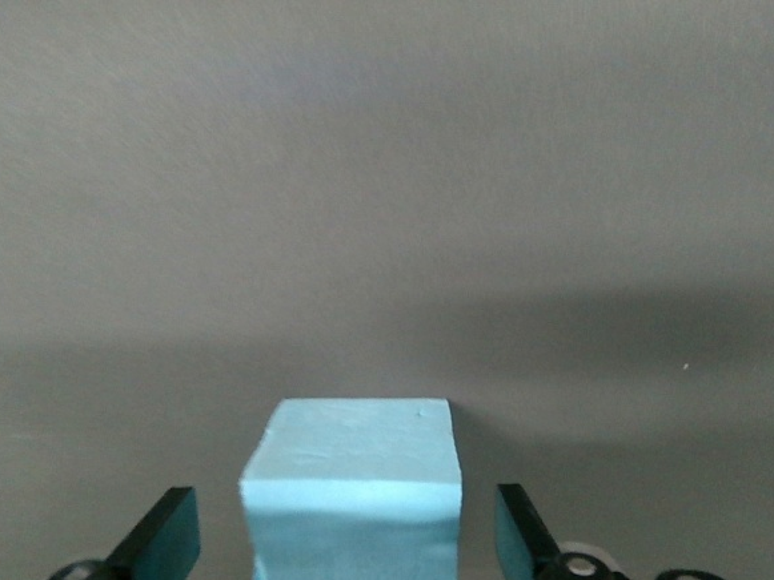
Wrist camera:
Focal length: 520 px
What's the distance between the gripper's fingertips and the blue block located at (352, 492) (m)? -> Close to 0.031 meters.
